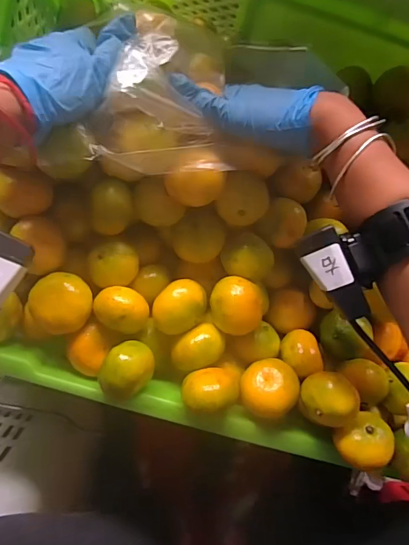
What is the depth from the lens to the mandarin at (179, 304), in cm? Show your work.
Opposite edges: (179, 279), (179, 335)
Physical size across the line of sight ≈ 5.1 cm
Apparent size = 335 - 279 = 56 px
Focal length ≈ 430 px
Distance from the camera = focal length × physical size / apparent size = 430 × 5.1 / 56 = 39.2 cm
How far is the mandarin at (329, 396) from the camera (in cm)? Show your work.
Opposite edges: (299, 400), (360, 400)
Physical size across the line of sight ≈ 5.2 cm
Apparent size = 360 - 299 = 61 px
Distance from the camera = focal length × physical size / apparent size = 430 × 5.2 / 61 = 36.7 cm
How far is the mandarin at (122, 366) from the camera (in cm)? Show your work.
Opposite edges: (126, 340), (126, 399)
Physical size across the line of sight ≈ 4.9 cm
Apparent size = 399 - 340 = 59 px
Distance from the camera = focal length × physical size / apparent size = 430 × 4.9 / 59 = 35.7 cm
